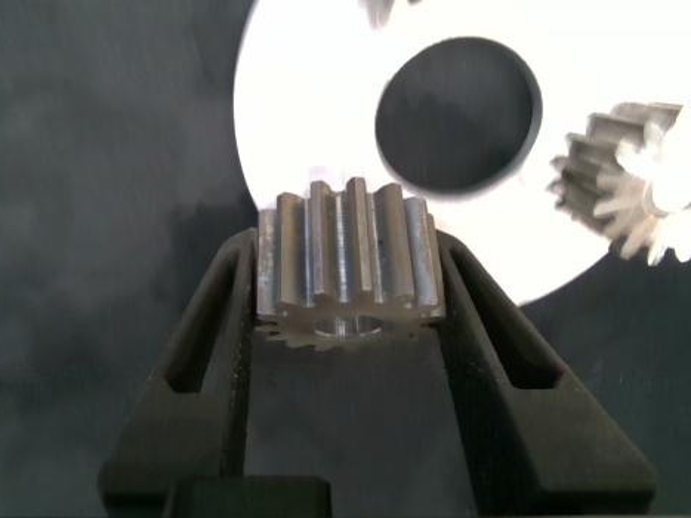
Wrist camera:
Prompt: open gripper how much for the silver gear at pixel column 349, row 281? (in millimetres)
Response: 38 millimetres

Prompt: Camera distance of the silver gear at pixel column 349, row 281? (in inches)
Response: 3.7 inches

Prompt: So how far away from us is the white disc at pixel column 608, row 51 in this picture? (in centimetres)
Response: 13.9 centimetres

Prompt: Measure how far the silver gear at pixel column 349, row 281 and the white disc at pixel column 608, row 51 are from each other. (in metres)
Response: 0.113 metres

